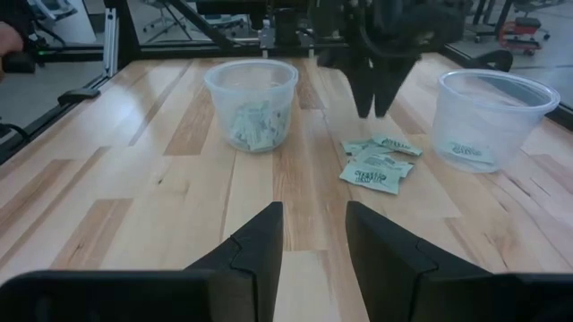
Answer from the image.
<question>Which side would I find the pale green packet near (379,179) on relative to my fingers, left or right?</question>
<answer>right</answer>
<question>Estimate how far from the lens the pale green packet near (379,179) is. (Unit: meters)</question>
<answer>0.310</answer>
